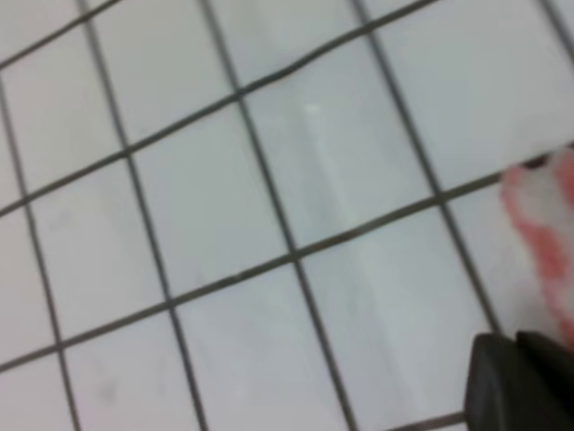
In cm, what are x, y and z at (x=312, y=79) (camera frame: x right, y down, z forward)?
(0.7, -3.7, 15.4)

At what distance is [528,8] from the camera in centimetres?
13.7

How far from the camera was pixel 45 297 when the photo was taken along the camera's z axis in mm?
180

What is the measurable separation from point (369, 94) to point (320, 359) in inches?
2.76

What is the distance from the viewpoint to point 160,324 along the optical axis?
0.537 feet

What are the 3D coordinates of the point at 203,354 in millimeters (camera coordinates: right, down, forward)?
(-23, 39, 158)

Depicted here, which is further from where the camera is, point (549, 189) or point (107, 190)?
point (107, 190)

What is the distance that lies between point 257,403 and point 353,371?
0.093 ft

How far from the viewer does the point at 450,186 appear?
0.139 metres

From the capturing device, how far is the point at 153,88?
0.566 ft

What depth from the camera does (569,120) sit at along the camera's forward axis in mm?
131

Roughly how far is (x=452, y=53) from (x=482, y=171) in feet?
0.100

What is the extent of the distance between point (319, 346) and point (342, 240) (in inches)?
1.11

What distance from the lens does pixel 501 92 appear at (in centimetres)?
13.7

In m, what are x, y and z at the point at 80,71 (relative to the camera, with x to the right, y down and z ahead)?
(-0.066, -0.046, 0.183)

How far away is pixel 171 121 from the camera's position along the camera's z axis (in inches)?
6.66

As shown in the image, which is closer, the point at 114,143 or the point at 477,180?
the point at 477,180

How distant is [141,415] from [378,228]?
8.7cm

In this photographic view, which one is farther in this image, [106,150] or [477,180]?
[106,150]

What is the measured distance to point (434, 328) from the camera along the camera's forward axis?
0.136 metres
